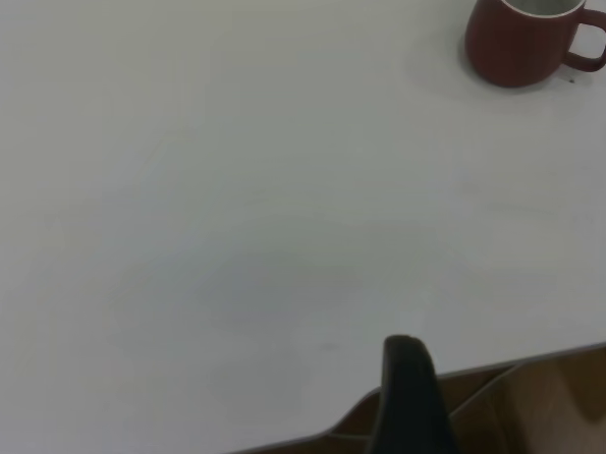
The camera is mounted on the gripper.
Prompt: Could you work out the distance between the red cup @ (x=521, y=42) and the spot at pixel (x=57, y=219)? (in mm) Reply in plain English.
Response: The distance of the red cup @ (x=521, y=42) from the spot at pixel (x=57, y=219) is about 406 millimetres.

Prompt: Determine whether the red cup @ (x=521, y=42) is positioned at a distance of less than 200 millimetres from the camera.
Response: no

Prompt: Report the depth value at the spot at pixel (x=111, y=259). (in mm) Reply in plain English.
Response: The spot at pixel (x=111, y=259) has a depth from the camera of 496 millimetres.

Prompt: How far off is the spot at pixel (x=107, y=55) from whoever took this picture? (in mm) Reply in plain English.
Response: Judging by eye, the spot at pixel (x=107, y=55) is 588 millimetres from the camera.

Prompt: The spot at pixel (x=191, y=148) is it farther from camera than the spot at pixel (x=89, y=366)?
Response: yes

